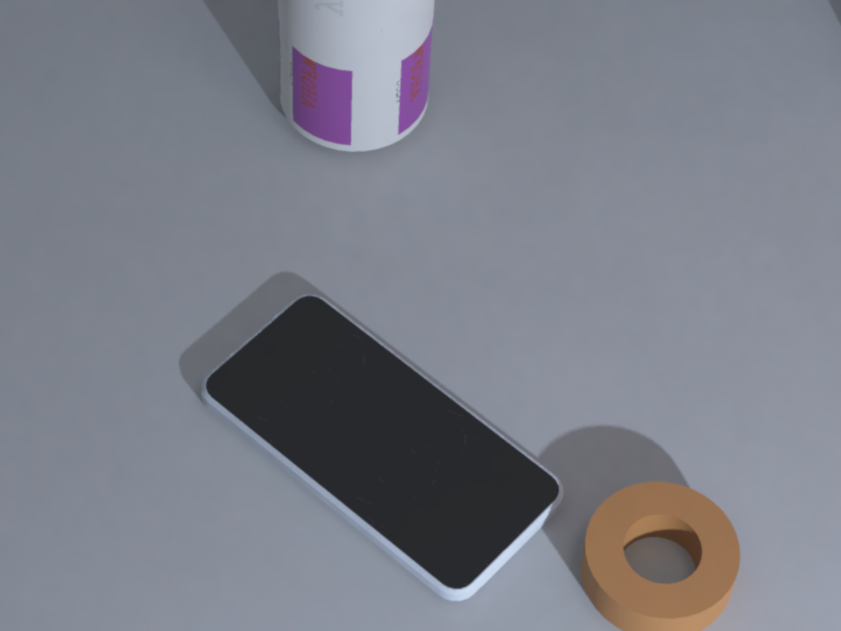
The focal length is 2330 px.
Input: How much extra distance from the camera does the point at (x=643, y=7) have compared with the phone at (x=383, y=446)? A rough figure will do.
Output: The point at (x=643, y=7) is 157mm farther back.
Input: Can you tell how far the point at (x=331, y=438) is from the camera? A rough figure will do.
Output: About 979mm.
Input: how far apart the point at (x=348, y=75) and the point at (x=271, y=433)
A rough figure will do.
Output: 165mm or so.
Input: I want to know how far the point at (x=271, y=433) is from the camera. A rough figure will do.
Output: It's about 979mm away.
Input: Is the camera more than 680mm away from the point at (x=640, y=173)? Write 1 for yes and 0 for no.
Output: 1
